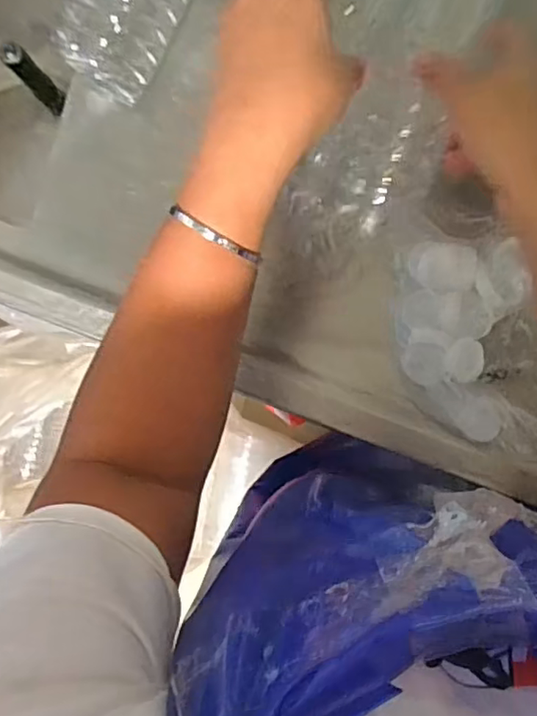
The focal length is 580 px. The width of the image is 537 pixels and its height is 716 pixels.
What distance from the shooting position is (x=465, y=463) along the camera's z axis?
0.45 meters

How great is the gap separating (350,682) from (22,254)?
0.46 metres

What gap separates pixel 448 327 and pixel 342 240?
0.11 meters

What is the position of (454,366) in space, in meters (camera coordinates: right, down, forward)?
(0.145, 0.007, 0.437)

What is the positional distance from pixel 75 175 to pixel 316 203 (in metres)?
0.17

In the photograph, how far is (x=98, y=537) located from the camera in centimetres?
26.4

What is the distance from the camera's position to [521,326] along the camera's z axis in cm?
44.2

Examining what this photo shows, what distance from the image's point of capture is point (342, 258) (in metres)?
0.48

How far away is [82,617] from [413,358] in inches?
12.30

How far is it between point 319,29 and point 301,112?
0.05 m

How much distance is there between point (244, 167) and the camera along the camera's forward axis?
344 millimetres

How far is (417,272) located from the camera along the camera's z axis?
0.46 metres

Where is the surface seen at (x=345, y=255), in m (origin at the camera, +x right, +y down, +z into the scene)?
(0.067, -0.073, 0.482)

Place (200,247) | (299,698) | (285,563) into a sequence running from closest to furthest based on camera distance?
(299,698) → (285,563) → (200,247)

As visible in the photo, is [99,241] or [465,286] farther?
[99,241]

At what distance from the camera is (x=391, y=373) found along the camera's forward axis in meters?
0.47

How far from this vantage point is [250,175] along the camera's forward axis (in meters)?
0.34

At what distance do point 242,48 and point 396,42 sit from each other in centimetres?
12.8

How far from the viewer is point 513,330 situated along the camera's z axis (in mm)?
444

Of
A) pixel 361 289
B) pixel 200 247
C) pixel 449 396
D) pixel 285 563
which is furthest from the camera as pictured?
pixel 361 289

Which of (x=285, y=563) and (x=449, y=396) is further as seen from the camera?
(x=449, y=396)

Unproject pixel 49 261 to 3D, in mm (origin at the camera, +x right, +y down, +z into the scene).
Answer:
(-159, -63, 535)

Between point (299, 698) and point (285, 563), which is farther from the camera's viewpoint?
point (285, 563)
